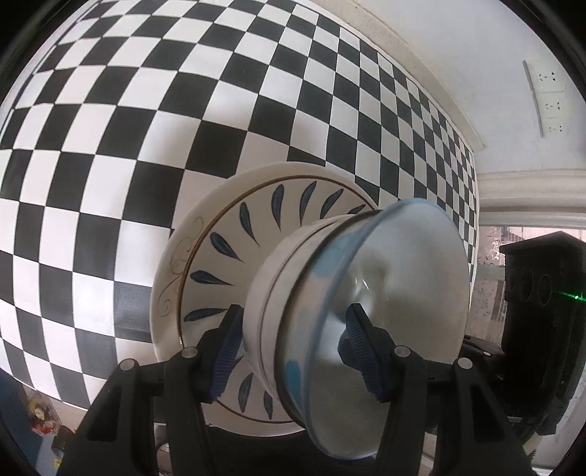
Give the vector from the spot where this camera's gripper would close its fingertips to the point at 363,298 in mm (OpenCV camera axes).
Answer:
(50, 2, 25)

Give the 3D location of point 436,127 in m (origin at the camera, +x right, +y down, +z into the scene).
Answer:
(0.289, -0.247, 0.345)

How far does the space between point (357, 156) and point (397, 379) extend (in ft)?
0.74

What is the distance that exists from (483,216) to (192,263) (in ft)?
2.37

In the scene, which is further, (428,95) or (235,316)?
(428,95)

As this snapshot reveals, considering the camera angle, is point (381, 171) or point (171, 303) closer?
point (171, 303)

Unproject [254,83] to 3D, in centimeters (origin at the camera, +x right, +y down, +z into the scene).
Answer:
(-3.7, -15.1, 16.2)

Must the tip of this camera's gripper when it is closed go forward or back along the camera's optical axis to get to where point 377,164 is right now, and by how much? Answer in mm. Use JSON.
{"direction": "forward", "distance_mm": 116}

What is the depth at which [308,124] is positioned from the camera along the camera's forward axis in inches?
7.64

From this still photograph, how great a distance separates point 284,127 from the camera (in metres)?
0.18

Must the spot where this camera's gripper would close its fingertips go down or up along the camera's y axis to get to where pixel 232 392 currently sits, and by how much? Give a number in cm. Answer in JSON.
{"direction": "down", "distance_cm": 5.6}

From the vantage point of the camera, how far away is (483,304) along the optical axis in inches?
18.36

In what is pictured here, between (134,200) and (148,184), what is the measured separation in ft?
0.05

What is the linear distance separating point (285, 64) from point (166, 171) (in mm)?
165

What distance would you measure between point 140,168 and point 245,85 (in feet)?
0.38

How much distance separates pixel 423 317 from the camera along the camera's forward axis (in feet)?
0.47

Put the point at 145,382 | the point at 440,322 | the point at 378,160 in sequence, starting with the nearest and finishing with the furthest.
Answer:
the point at 145,382 → the point at 440,322 → the point at 378,160

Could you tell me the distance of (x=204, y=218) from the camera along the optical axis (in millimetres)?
111

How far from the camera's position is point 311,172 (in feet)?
0.47

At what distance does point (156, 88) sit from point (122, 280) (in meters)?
0.15

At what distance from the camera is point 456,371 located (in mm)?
59

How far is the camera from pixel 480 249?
494mm

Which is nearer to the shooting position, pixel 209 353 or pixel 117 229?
pixel 209 353

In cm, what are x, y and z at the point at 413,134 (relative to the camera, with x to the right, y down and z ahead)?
(19.5, -18.7, 29.7)

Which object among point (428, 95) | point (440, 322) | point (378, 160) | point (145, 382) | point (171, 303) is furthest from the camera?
point (428, 95)

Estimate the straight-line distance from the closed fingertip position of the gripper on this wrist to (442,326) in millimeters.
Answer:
114

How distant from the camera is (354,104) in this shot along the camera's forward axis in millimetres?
226
